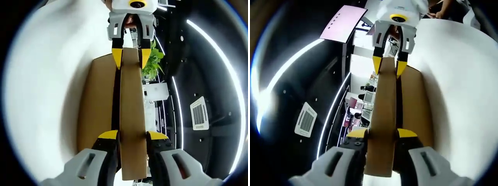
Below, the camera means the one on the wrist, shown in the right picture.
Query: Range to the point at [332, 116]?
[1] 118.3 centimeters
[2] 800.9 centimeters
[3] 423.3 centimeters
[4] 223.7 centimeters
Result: 3
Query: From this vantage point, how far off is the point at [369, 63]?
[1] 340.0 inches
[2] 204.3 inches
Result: 2
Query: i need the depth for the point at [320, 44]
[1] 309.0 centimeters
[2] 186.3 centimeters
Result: 2
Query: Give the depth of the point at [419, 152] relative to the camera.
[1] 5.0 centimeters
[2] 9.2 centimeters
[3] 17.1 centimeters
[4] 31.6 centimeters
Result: 1
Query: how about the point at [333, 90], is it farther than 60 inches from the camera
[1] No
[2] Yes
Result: 2
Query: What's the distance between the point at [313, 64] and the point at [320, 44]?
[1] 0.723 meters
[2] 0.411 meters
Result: 1
